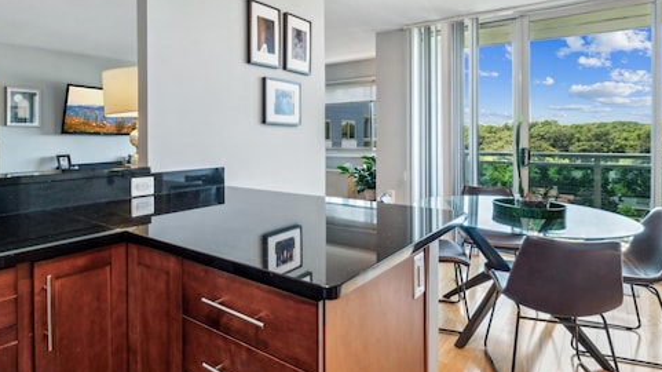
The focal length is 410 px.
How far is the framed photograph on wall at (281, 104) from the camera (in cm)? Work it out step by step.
Edge pixels: (281, 79), (281, 125)
Real span ≈ 31.5 cm
Span in pixels = 125 - 79 = 46 px
Distance = focal length * real span / span in pixels = 410 * 31.5 / 46 = 280.8 cm
